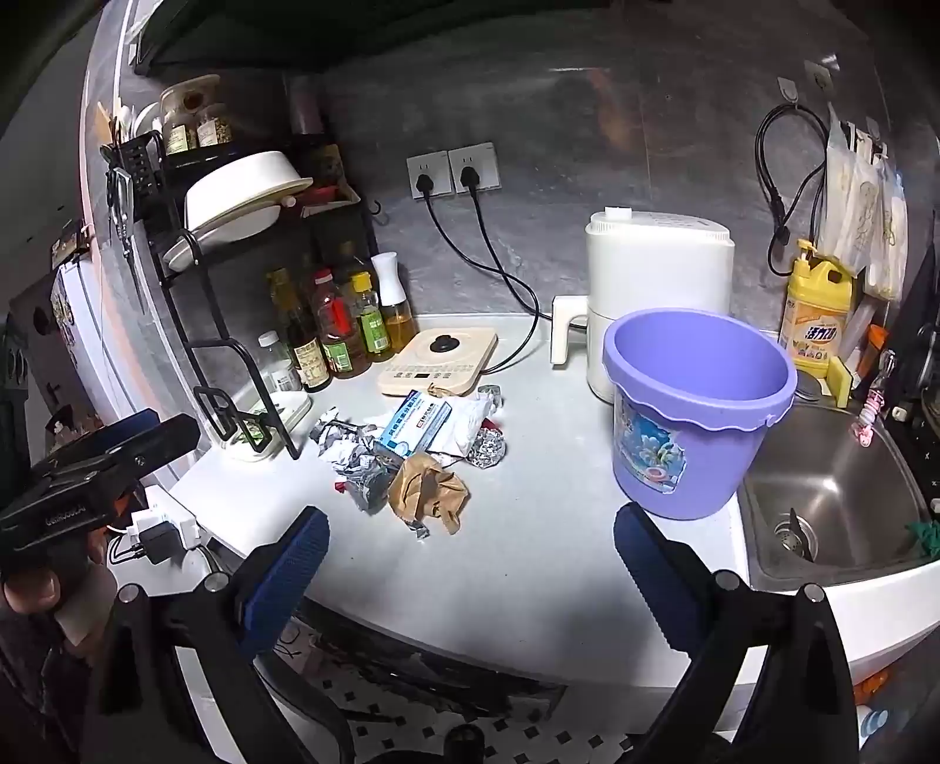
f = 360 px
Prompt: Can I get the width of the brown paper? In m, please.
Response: 0.079 m.

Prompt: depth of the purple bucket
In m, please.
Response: 0.366 m.

